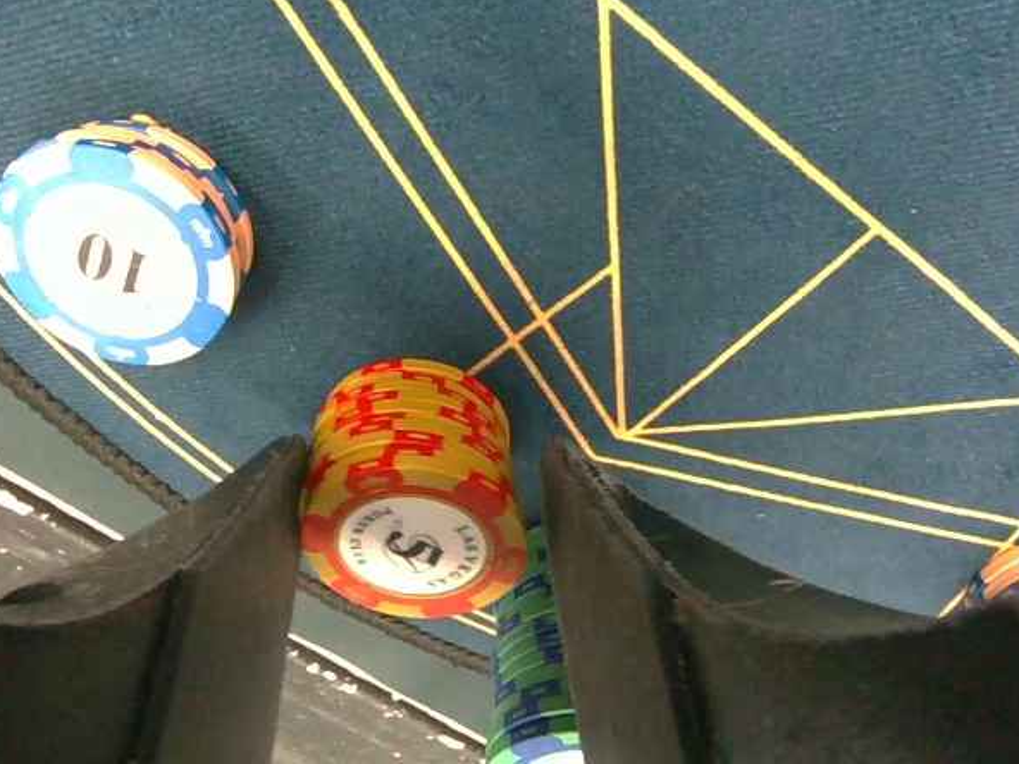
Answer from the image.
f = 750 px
Input: For a two-finger grasp, how wide is the blue-white chip at pixel x=109, y=246? Reply in plain English.
Output: My estimate is 40 mm.
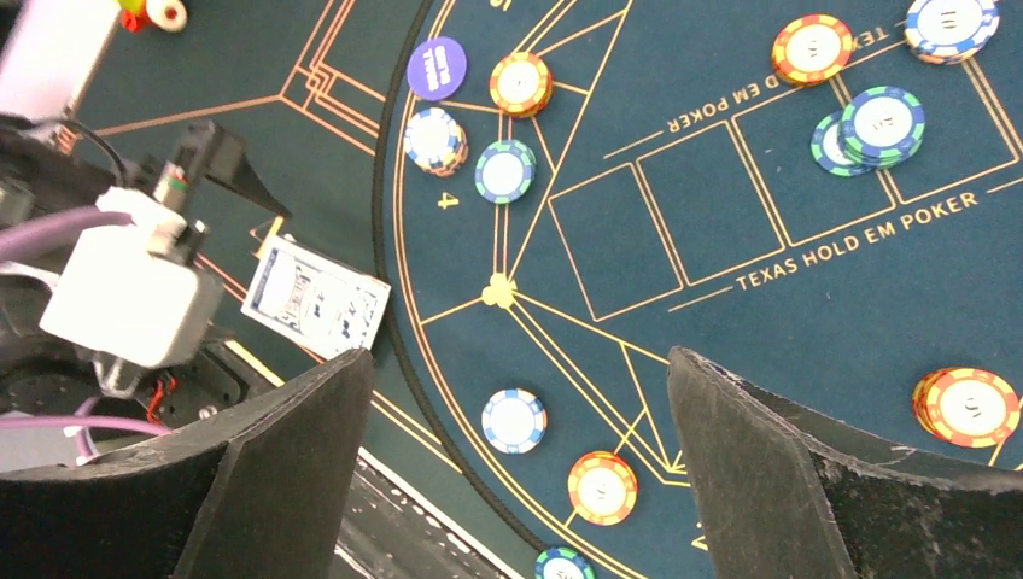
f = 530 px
Input: For a two-finger grasp, how wide is the purple chip? Reply in plain English.
Output: My estimate is 45 mm.
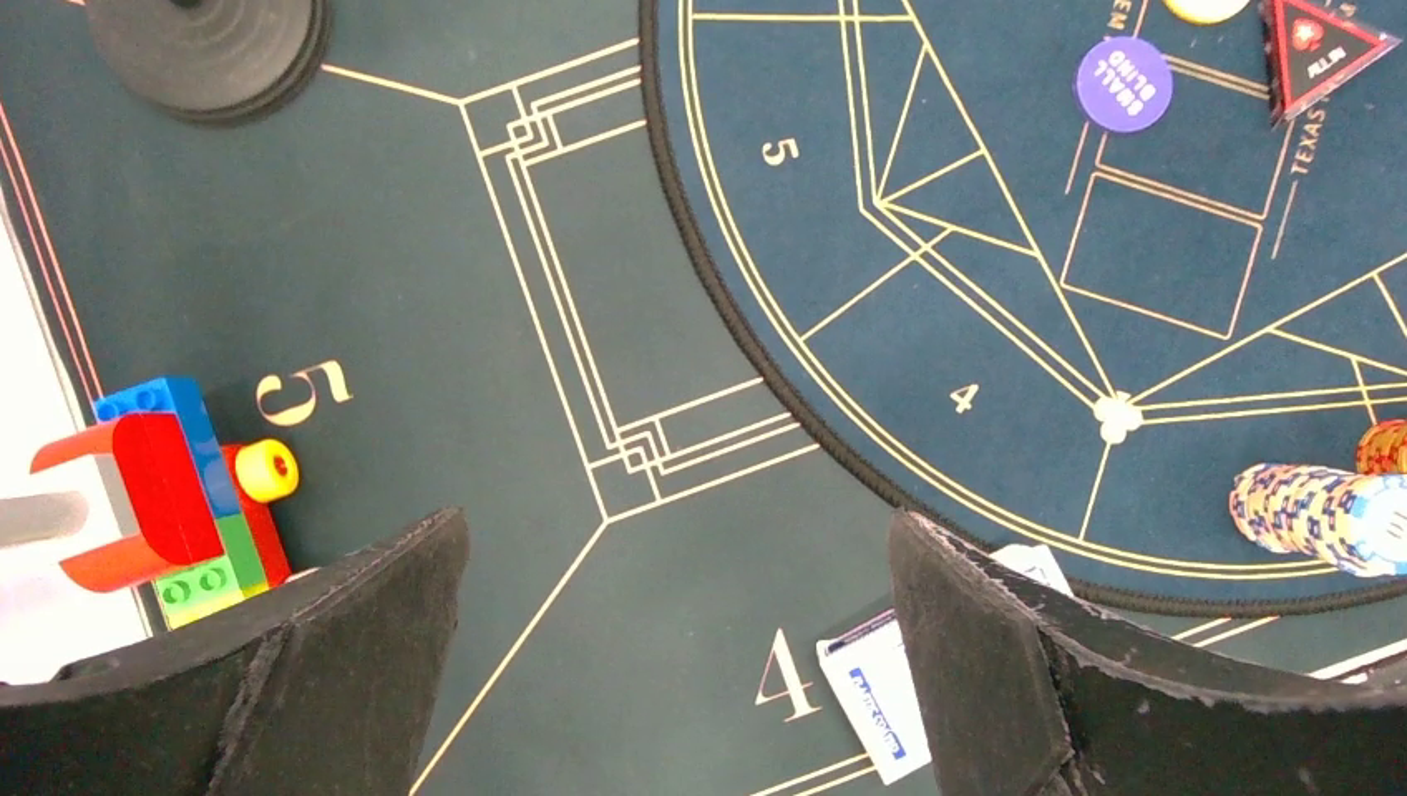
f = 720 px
Input: For a two-finger grasp, how wide is the token at pixel x=1125, y=75? Reply in plain English.
Output: My estimate is 47 mm.
